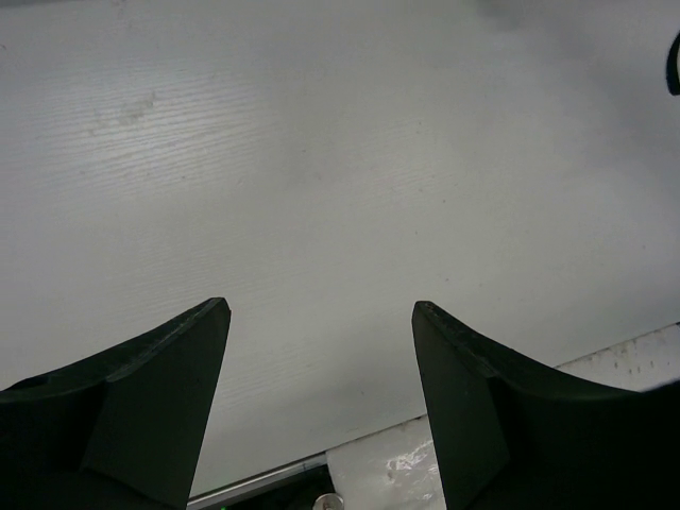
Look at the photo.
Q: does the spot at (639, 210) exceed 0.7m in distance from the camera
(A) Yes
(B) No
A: B
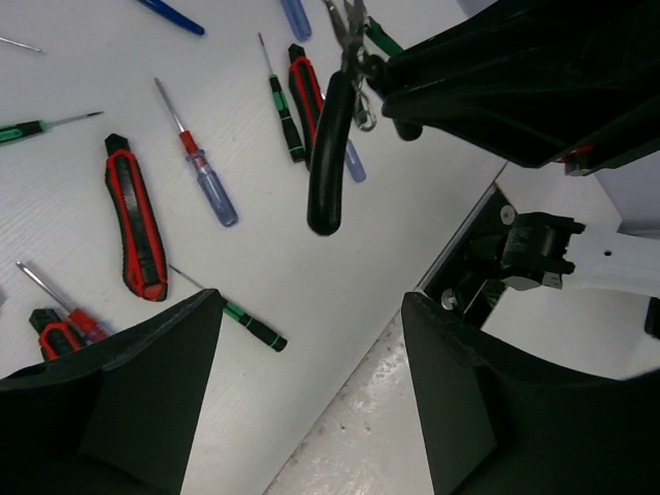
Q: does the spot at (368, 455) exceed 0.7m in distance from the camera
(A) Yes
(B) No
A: B
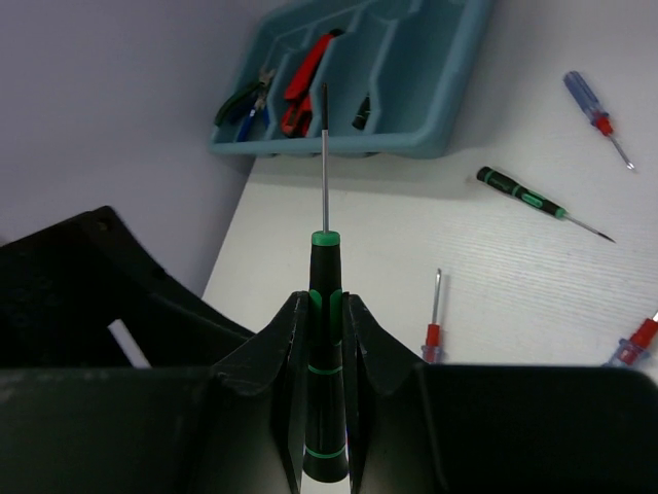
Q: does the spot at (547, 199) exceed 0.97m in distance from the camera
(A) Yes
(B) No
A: B
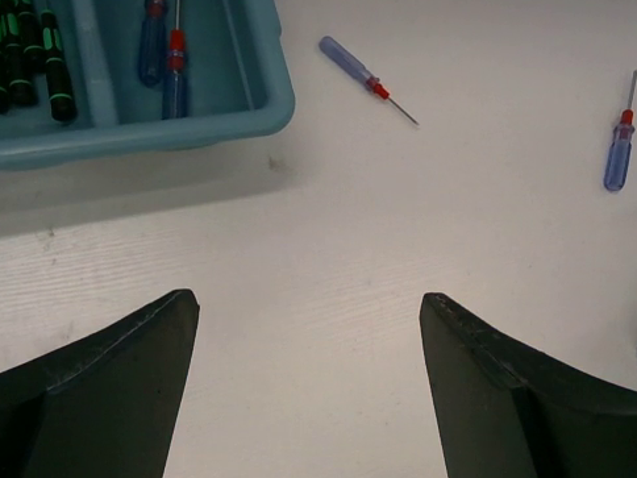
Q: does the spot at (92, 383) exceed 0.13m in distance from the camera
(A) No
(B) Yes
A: A
